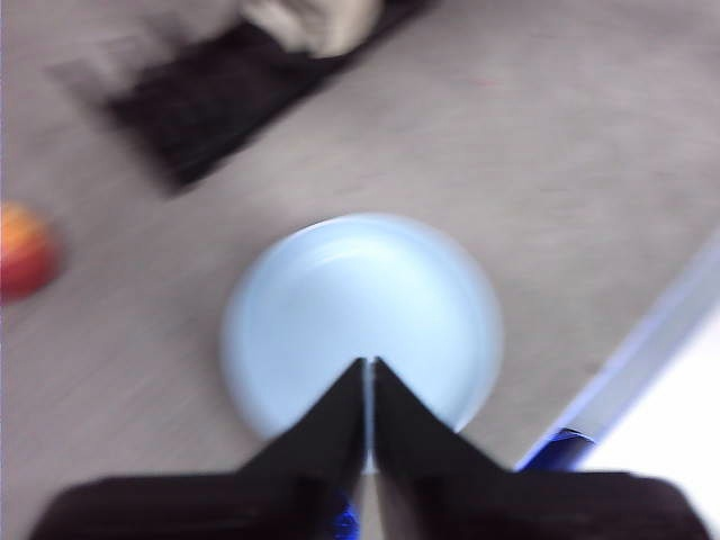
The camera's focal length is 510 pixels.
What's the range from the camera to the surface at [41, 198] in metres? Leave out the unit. 0.476
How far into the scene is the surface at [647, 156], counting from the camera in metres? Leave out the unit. 0.473
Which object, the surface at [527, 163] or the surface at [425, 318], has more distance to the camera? surface at [527, 163]
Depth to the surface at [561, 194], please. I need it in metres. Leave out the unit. 0.460
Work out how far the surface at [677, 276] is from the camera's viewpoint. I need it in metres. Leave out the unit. 0.425
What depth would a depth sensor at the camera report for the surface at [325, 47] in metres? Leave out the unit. 0.493
